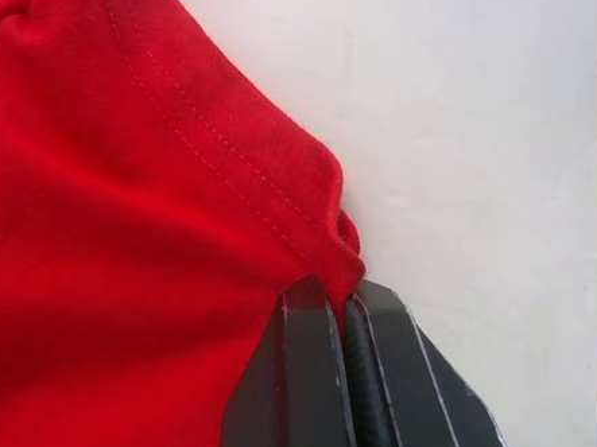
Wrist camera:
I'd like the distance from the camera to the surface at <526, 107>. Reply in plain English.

11.7 centimetres, roughly.

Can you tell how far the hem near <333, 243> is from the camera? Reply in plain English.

It's roughly 9.7 centimetres from the lens.

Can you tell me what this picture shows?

A dark gripper is pinching the stitched edge of a red cloth over a plain white surface.

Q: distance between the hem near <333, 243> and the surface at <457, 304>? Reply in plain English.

~2.7 centimetres

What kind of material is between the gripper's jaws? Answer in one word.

Fabric

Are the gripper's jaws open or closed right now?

Closed on the fabric

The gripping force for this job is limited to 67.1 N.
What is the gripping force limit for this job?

67.1 N

